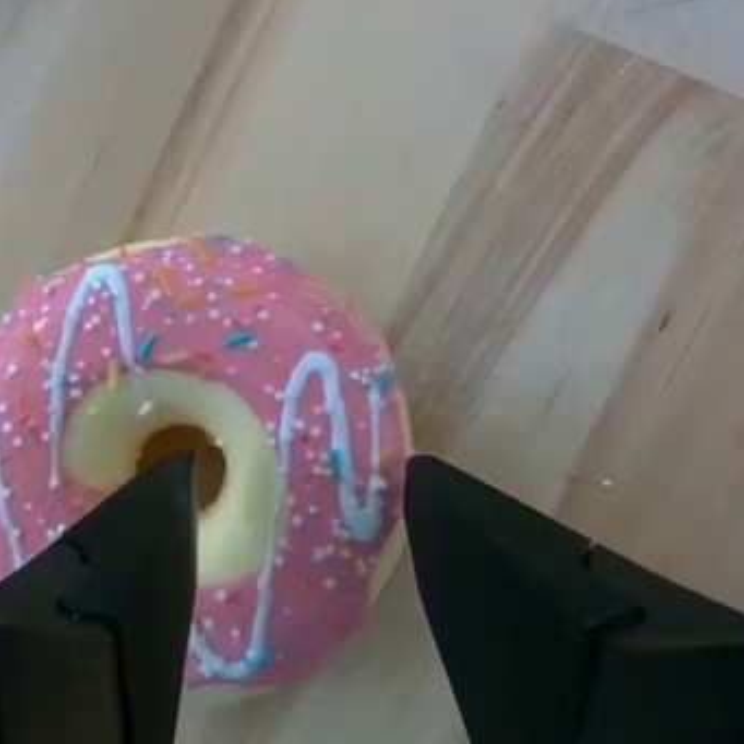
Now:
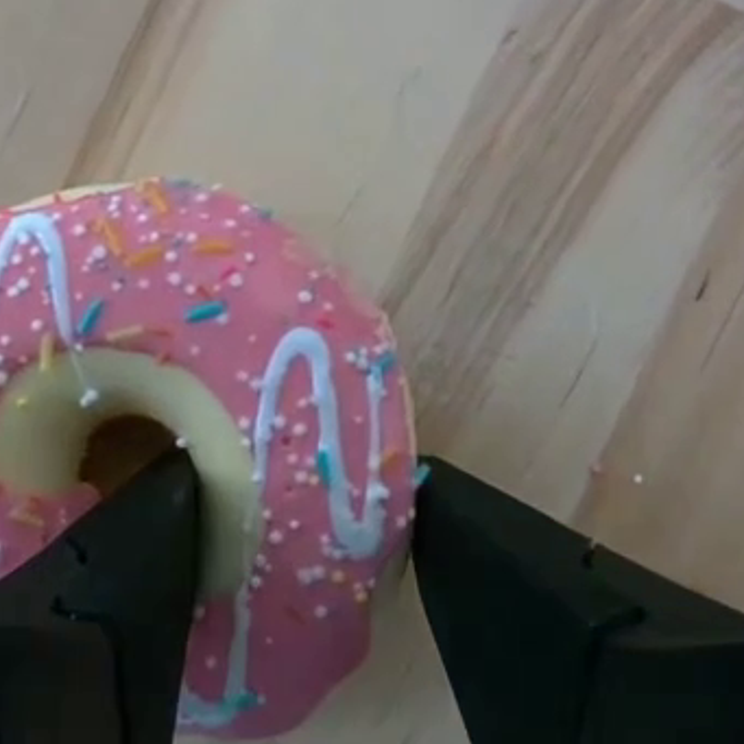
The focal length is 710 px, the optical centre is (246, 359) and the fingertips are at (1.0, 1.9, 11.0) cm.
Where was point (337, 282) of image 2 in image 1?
[345, 316]
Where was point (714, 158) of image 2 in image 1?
[677, 209]
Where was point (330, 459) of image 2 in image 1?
[340, 456]
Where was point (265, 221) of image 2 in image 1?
[286, 267]
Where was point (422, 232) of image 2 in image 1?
[423, 272]
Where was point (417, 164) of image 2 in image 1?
[421, 214]
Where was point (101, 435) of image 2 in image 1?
[154, 439]
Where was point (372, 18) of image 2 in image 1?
[383, 91]
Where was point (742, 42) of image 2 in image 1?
[702, 110]
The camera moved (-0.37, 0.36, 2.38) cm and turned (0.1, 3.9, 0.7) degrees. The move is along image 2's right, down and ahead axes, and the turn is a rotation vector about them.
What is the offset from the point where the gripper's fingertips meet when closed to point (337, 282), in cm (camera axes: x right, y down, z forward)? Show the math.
In image 1: (345, 316)
Lens distortion: small
Corrected for the turn = (345, 316) rotated by (-0.1, -3.9, -0.7) degrees = (296, 317)
Shift in x = 296 - 337 = -41 px
Pixels from centre = 296 - 246 = 50 px
Depth = (focal length * move right - pixels from centre * move ahead) / shift = (710 * (-0.37) - 50 * 2.38) / (-41) = (-262.7 - 119) / (-41) = -381.7 / (-41) = 9.3 cm
Right of the camera = (x - centre x) * depth / focal length = (337 - 246) * 9.3 / 710 = 1.2 cm
Down from the camera = (y - centre y) * depth / focal length = (282 - 359) * 9.3 / 710 = -1.0 cm
Offset = (right, down, depth) - fingertips = (1.2, -1.0, 9.3) - (1.0, 1.9, 11.0) = (0.2, -2.9, -1.7) cm
Between the fingers? no
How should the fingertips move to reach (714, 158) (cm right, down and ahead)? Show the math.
In image 1: (677, 209)
Lens distortion: small
Corrected for the turn = (677, 209) rotated by (-0.1, -3.9, -0.7) degrees = (611, 211)
Shift in x = 611 - 714 = -103 px
Pixels from centre = 611 - 246 = 365 px
Depth = (focal length * move right - pixels from centre * move ahead) / shift = (710 * (-0.37) - 365 * 2.38) / (-103) = (-262.7 - 868.7) / (-103) = -1131.4 / (-103) = 11.0 cm
Right of the camera = (x - centre x) * depth / focal length = (714 - 246) * 11.0 / 710 = 7.3 cm
Down from the camera = (y - centre y) * depth / focal length = (158 - 359) * 11.0 / 710 = -3.1 cm
Offset = (right, down, depth) - fingertips = (7.3, -3.1, 11.0) - (1.0, 1.9, 11.0) = (6.3, -5.0, 0.0) cm
Between the fingers? no
